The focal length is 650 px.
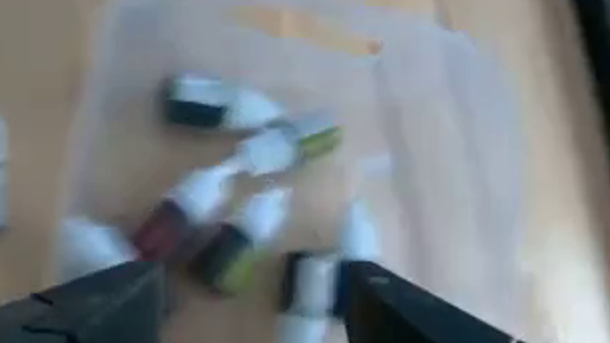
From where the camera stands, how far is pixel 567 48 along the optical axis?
0.371 metres

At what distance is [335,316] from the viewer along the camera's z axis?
264mm

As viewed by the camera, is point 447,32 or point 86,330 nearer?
point 86,330

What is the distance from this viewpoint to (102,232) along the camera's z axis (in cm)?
21.8

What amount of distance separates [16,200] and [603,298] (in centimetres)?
28.2

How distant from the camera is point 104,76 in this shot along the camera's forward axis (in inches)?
9.31

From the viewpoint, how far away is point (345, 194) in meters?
0.280

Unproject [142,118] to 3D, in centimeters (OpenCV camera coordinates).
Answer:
(-6.2, -2.0, 24.1)

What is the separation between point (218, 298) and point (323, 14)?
0.135m

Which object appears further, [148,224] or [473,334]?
[148,224]

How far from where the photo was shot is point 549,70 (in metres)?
0.360

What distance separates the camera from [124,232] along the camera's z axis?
229mm

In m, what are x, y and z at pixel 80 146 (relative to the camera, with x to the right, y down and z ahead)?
(-0.081, -0.009, 0.227)

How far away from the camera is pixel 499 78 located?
0.340m

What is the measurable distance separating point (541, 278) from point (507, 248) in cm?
2.4

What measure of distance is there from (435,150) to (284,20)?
9.2 centimetres

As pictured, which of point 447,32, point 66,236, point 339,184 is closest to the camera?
point 66,236
